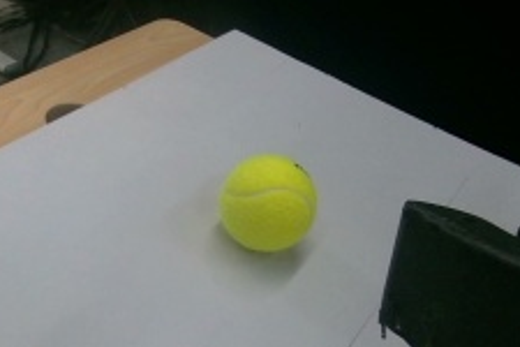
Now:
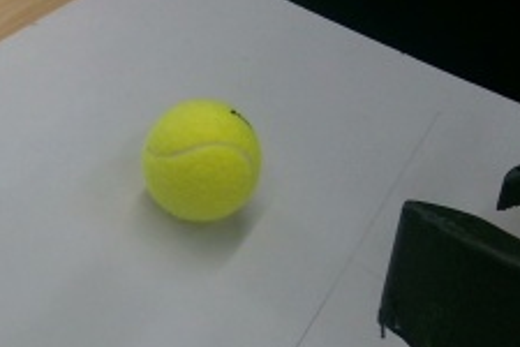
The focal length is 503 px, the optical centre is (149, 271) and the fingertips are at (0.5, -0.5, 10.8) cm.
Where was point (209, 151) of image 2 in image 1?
[277, 194]
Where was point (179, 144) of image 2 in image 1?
[253, 187]
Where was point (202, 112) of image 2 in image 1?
[273, 163]
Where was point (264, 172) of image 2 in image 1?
[318, 215]
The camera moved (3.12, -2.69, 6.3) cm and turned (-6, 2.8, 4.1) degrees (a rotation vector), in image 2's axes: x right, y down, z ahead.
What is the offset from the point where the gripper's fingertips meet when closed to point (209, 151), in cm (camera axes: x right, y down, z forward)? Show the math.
Same point in image 1: (277, 194)
Lens distortion: small
Without the rotation = (277, 194) rotated by (6, -2.8, -4.1) degrees = (246, 132)
Shift in x = 246 - 209 = 37 px
Pixels from centre = 246 - 149 = 97 px
Depth = (focal length · move right - pixels from centre · move ahead) / shift = (503 · 3.12 - 97 · 6.3) / 37 = (1569.36 - 611.1) / 37 = 958.26 / 37 = 25.9 cm
Right of the camera = (x - centre x) · depth / focal length = (209 - 149) · 25.9 / 503 = 3.1 cm
Down from the camera = (y - centre y) · depth / focal length = (151 - 271) · 25.9 / 503 = -6.2 cm
Offset = (right, down, depth) - fingertips = (3.1, -6.2, 25.9) - (0.5, -0.5, 10.8) = (2.6, -5.7, 15.1) cm
Would closing now pinch that exact spot? no
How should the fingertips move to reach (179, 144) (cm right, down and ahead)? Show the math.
Same point in image 1: (253, 187)
Lens distortion: small
Without the rotation = (253, 187) rotated by (6, -2.8, -4.1) degrees = (222, 126)
Shift in x = 222 - 179 = 43 px
Pixels from centre = 222 - 149 = 73 px
Depth = (focal length · move right - pixels from centre · move ahead) / shift = (503 · 3.12 - 73 · 6.3) / 43 = (1569.36 - 459.9) / 43 = 1109.46 / 43 = 25.8 cm
Right of the camera = (x - centre x) · depth / focal length = (179 - 149) · 25.8 / 503 = 1.5 cm
Down from the camera = (y - centre y) · depth / focal length = (144 - 271) · 25.8 / 503 = -6.5 cm
Offset = (right, down, depth) - fingertips = (1.5, -6.5, 25.8) - (0.5, -0.5, 10.8) = (1.0, -6.0, 15.0) cm
Would closing now pinch that exact spot? no
